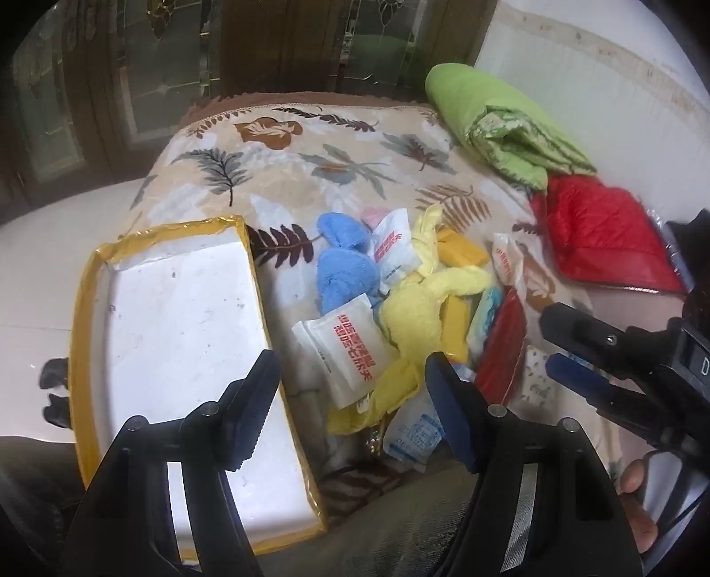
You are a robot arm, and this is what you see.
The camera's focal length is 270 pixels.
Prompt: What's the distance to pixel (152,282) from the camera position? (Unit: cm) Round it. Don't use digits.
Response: Twenty-four centimetres.

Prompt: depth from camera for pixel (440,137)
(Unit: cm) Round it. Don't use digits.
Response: Fifty-two centimetres.

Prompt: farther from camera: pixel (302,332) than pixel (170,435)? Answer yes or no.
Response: Yes.

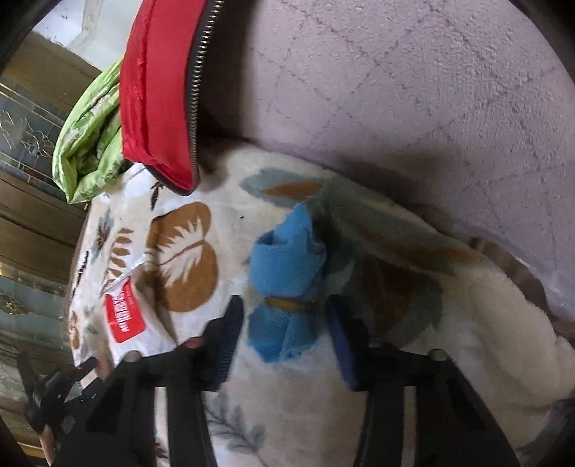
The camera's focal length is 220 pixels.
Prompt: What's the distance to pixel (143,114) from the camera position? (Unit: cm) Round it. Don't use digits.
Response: Twelve centimetres.

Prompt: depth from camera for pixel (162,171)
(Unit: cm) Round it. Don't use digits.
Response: Eighteen centimetres.

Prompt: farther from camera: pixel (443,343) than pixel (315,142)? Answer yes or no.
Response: No.

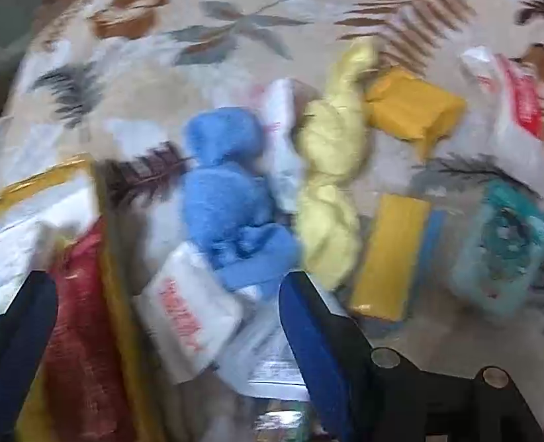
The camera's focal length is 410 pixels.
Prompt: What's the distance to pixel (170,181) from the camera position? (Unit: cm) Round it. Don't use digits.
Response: Thirty-three centimetres.

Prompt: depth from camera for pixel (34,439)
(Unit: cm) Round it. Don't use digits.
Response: Twenty-one centimetres.

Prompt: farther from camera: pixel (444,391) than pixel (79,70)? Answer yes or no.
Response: No.

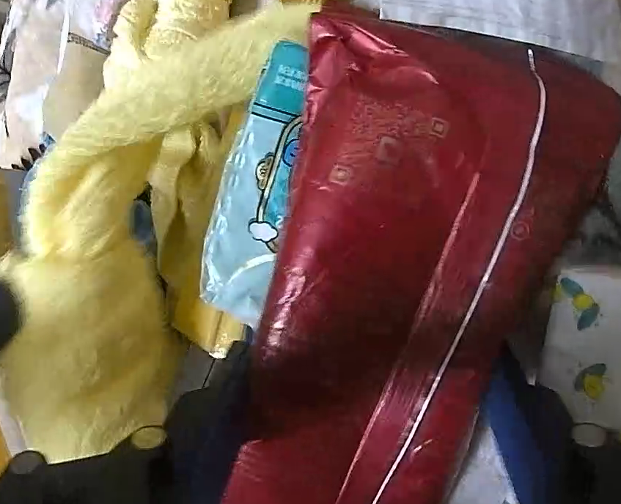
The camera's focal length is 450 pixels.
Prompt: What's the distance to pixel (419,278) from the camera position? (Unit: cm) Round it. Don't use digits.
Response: Nine centimetres.

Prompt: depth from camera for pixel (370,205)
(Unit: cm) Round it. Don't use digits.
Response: Nine centimetres.

